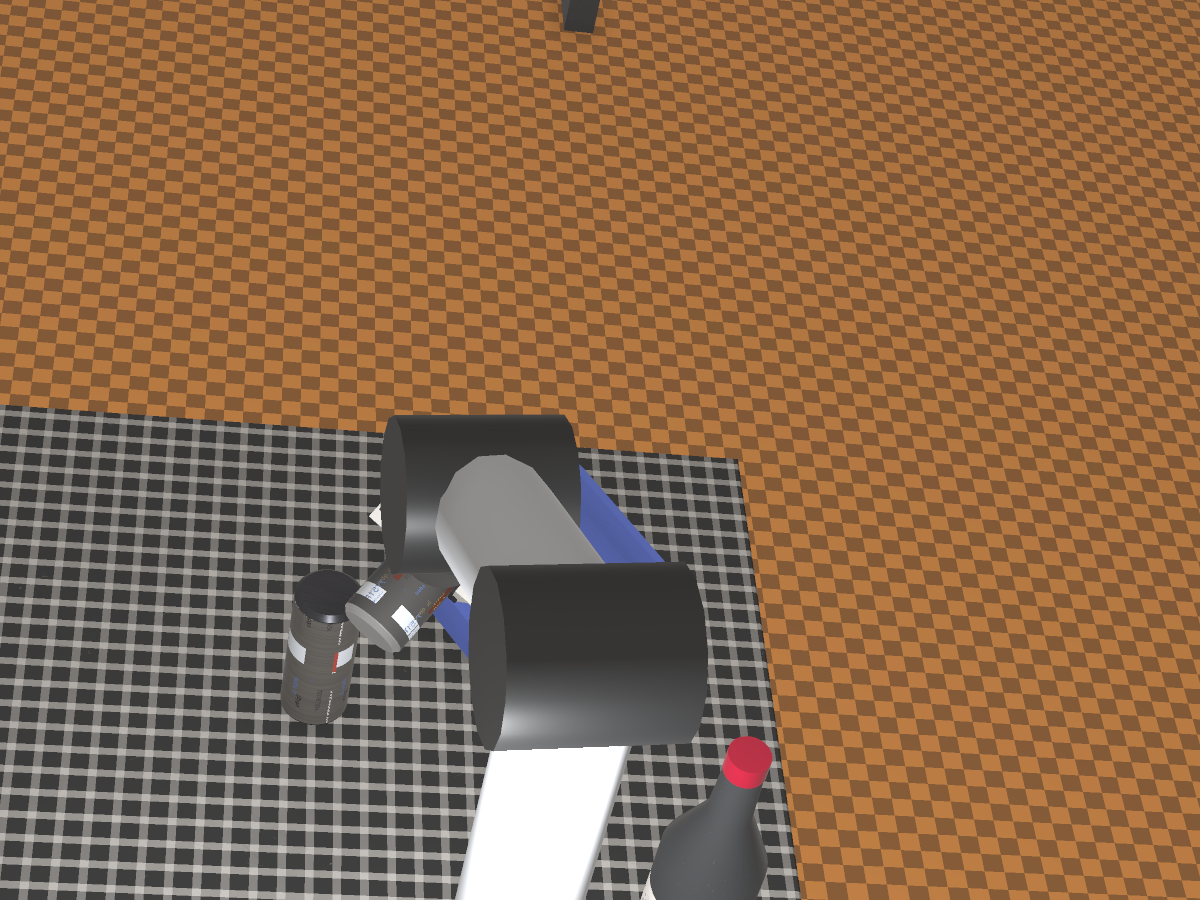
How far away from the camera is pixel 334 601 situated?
74.10 inches

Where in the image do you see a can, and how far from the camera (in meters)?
(319,648), 1.894 meters

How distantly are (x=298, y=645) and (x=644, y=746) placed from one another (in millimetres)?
300

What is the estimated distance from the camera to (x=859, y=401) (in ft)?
12.147

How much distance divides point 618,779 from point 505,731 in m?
0.123

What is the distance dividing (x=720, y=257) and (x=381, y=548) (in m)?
1.846

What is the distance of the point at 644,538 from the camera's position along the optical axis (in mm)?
2116

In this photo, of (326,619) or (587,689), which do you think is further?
(326,619)

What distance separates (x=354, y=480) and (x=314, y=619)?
0.300 m

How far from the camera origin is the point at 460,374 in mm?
3593

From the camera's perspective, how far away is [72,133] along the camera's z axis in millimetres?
3807

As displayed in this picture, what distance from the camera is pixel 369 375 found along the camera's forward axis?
3559 mm

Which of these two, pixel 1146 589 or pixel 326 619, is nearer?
pixel 326 619

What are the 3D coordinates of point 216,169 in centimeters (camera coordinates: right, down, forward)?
(-58.5, -42.8, 380.8)

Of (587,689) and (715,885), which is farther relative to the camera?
(715,885)

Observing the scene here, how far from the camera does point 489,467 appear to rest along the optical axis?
61.32 inches

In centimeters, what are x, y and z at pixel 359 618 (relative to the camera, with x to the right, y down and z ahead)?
(-17.6, 12.3, 182.7)

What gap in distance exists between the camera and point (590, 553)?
4.742 ft
